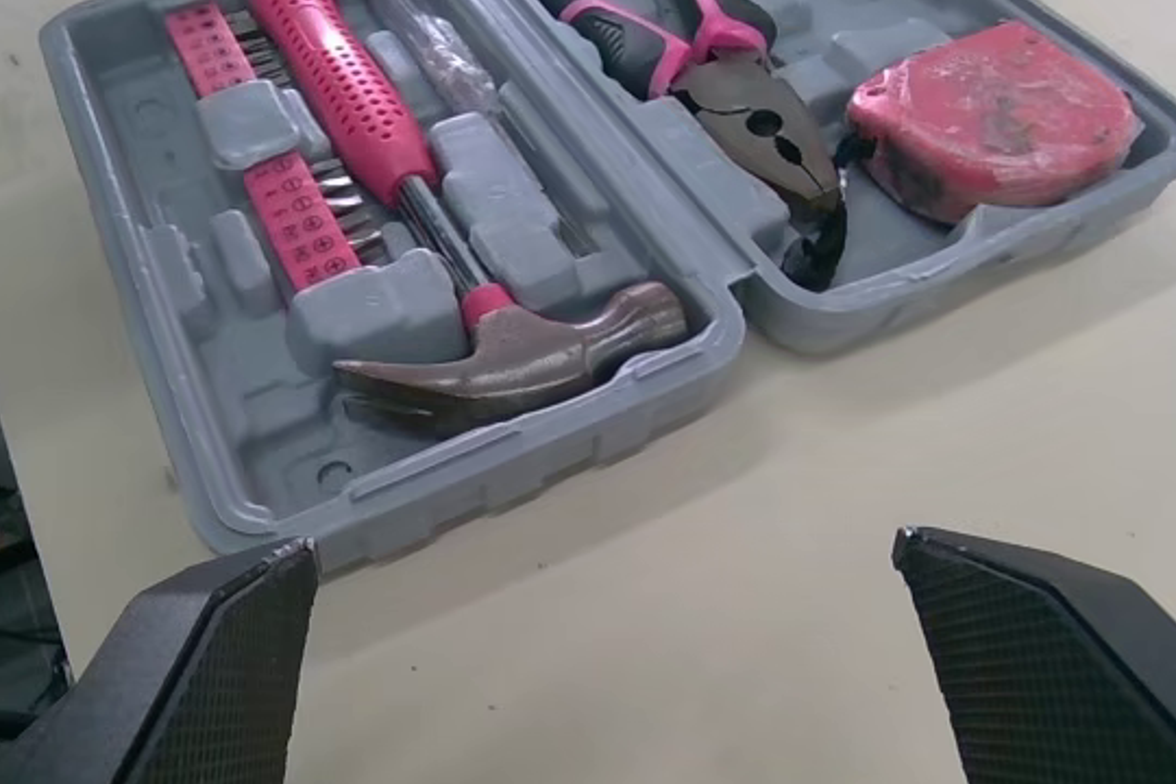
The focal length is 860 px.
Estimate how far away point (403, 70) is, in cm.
24.4
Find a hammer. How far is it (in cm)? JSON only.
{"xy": [530, 362], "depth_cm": 18.1}
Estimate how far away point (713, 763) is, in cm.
15.0
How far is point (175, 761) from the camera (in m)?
0.064
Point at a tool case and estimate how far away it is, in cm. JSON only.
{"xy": [277, 456], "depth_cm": 18.0}
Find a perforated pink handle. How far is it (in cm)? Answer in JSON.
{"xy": [375, 133], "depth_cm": 21.9}
